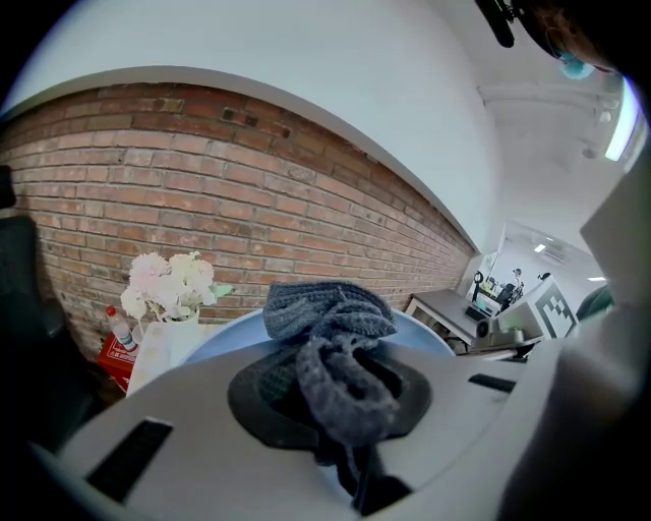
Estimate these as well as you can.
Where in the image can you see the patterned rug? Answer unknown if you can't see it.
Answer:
unknown
Is it pixel (319, 233) or pixel (399, 259) that's farther from the camera?
Answer:
pixel (399, 259)
Tell me the distance from the viewpoint to the brick wall located at (202, 193). Measure in cm. No need to be exact. Answer unknown if you can't see it.
Answer:
39
